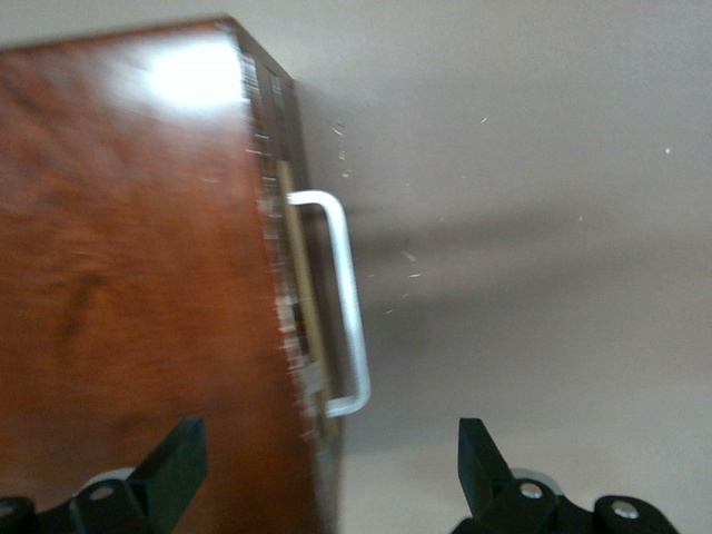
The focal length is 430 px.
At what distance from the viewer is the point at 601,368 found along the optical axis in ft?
1.60

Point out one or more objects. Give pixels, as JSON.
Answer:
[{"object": "handle", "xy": [345, 300]}]

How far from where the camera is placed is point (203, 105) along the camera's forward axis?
0.21m

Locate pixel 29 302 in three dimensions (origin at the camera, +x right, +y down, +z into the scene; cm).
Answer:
(-18.3, 1.7, 23.6)

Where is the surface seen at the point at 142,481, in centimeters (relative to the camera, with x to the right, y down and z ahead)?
(-5.8, 5.6, 11.4)

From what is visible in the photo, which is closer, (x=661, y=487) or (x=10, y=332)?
(x=10, y=332)

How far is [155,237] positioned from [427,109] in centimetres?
28.4

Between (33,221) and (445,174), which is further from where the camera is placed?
(445,174)

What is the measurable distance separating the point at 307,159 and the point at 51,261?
24.3 cm

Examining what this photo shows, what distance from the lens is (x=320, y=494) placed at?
0.28m

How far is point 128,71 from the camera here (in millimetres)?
205

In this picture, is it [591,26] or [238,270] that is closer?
[238,270]

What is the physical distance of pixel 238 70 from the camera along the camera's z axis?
0.680ft

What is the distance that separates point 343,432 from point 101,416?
304mm

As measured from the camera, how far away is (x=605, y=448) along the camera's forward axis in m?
0.52

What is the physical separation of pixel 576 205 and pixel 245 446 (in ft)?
1.25

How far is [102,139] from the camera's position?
0.21 metres

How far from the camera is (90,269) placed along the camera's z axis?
0.762 feet
